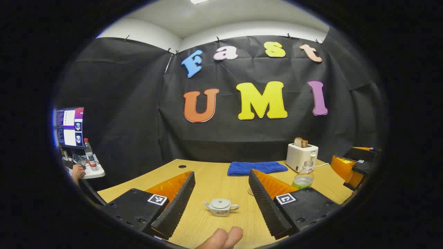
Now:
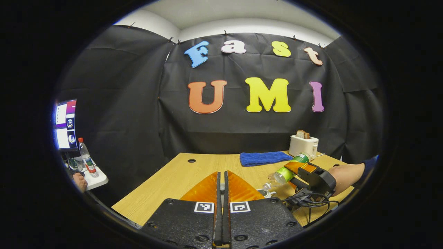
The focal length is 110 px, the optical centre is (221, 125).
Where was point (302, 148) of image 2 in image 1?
[298, 159]
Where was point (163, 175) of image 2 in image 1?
[151, 176]
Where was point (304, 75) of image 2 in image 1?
[301, 75]
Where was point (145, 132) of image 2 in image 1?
[145, 139]
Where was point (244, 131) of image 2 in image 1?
[235, 139]
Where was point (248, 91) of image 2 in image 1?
[240, 98]
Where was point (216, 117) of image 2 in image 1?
[209, 125]
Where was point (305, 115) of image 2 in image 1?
[305, 120]
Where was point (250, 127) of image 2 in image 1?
[242, 135]
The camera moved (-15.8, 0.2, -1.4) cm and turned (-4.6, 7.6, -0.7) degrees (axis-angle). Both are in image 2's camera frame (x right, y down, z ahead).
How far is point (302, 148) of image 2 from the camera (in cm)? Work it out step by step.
Match in image 1: (298, 159)
Lens distortion: too large to triangulate
Depth by eye ≈ 52.9 cm
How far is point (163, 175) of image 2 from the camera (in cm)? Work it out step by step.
Match in image 1: (151, 176)
Lens distortion: too large to triangulate
Depth by eye ≈ 42.8 cm
